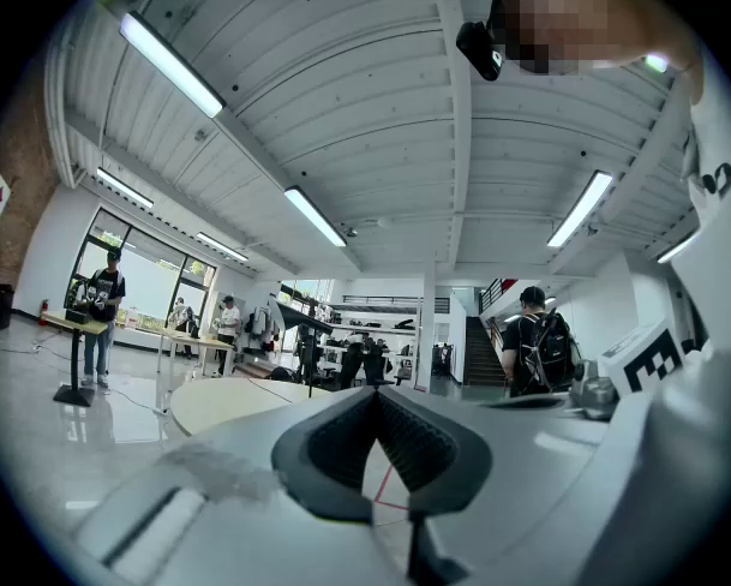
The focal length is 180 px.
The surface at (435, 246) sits 243 cm from the camera.
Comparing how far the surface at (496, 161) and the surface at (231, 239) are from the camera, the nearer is the surface at (496, 161).
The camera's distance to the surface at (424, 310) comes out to 269 cm.
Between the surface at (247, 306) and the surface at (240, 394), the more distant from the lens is the surface at (247, 306).
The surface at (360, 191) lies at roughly 167 cm from the camera.
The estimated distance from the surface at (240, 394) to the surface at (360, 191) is 187 cm.
